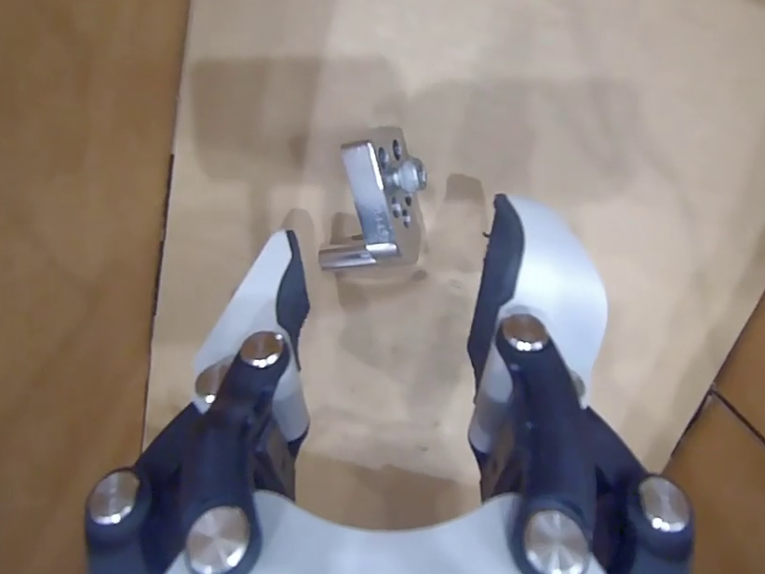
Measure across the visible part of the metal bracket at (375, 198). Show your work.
Actual span ≈ 4.5 cm
Edge pixels: (368, 271), (382, 128)
Span in the image = √((382 − 368)² + (271 − 128)²) = 144 px
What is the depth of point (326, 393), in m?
0.177
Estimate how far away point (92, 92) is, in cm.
10.5
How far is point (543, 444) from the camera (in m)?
0.069
